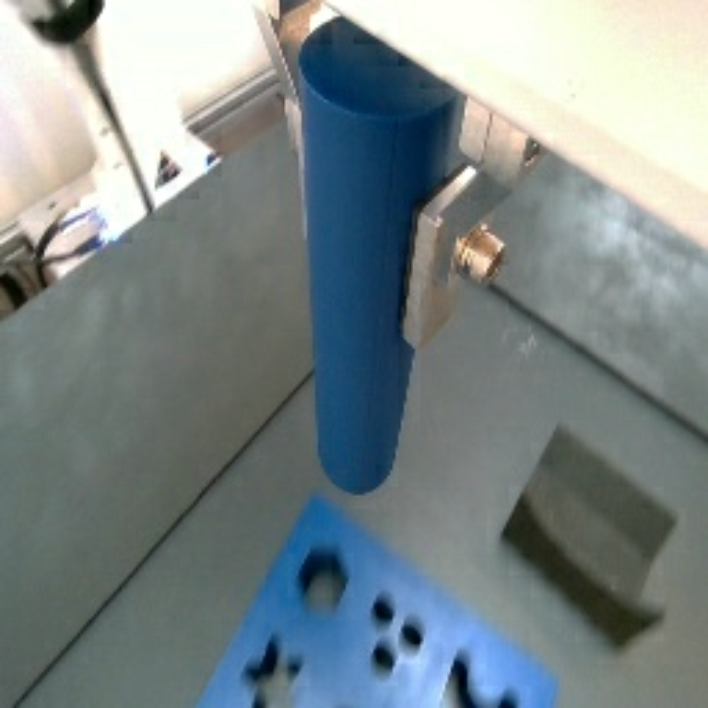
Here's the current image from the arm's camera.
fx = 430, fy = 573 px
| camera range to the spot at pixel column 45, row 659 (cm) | 38 |
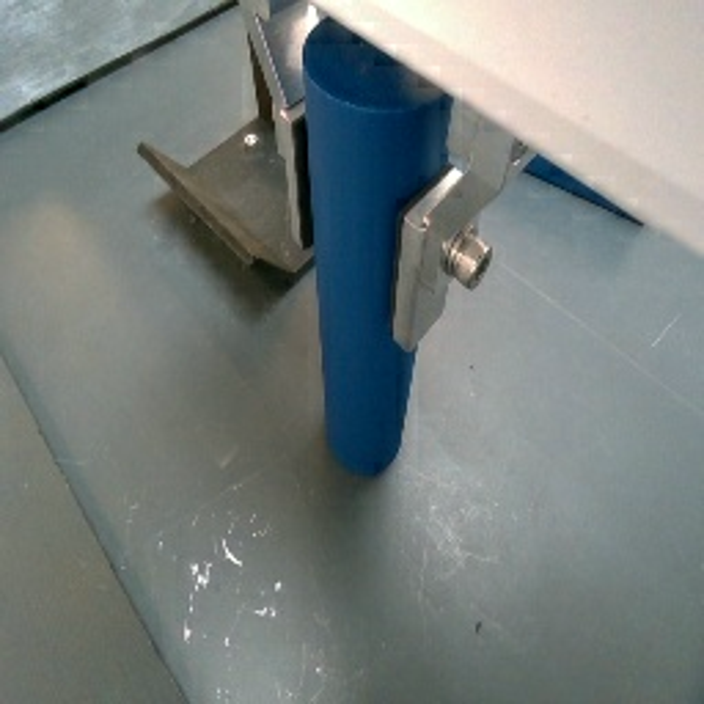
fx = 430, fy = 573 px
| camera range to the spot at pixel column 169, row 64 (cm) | 40 |
